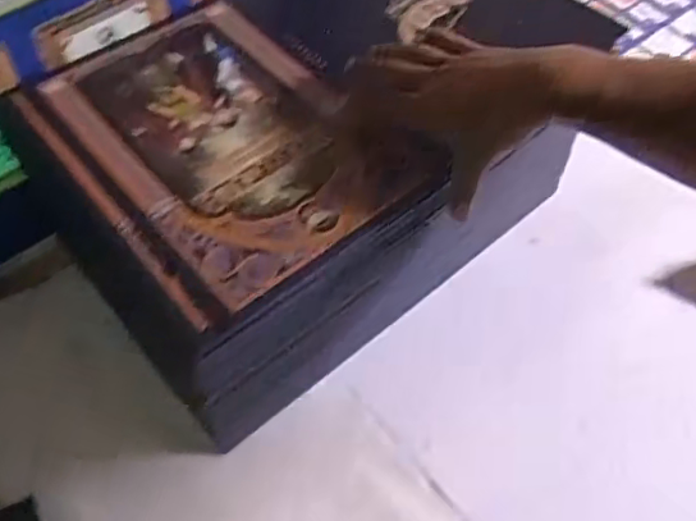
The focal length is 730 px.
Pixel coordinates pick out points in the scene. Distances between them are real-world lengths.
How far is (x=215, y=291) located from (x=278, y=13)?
0.377 m

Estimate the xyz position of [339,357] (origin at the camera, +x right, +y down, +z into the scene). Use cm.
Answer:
(-0.8, 9.0, 68.7)

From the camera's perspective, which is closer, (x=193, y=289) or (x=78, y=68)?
(x=193, y=289)

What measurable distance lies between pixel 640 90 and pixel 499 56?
0.097 metres

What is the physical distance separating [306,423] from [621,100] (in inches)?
14.36

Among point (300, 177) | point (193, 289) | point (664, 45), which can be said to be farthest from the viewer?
point (664, 45)

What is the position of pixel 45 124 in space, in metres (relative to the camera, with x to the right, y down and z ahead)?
(-0.246, -0.110, 0.577)

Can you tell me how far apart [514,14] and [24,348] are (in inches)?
21.46

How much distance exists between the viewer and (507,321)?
737 millimetres

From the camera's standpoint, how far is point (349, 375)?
2.257ft

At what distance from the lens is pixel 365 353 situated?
70.1 cm

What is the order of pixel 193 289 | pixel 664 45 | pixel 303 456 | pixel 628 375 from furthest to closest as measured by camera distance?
pixel 664 45 > pixel 628 375 > pixel 303 456 > pixel 193 289

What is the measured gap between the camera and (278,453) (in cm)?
62.9

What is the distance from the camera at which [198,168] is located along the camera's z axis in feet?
1.847

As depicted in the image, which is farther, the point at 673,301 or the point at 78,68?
the point at 673,301

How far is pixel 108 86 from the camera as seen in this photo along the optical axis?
0.601 metres

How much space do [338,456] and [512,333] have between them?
21.5 cm

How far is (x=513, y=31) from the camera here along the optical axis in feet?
2.177

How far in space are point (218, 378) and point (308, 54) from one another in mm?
301

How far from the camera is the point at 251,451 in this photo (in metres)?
0.630

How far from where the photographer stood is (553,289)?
745 mm

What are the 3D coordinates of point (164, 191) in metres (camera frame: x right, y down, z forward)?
(-0.140, -0.052, 0.547)

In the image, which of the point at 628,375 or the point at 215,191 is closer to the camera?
the point at 215,191
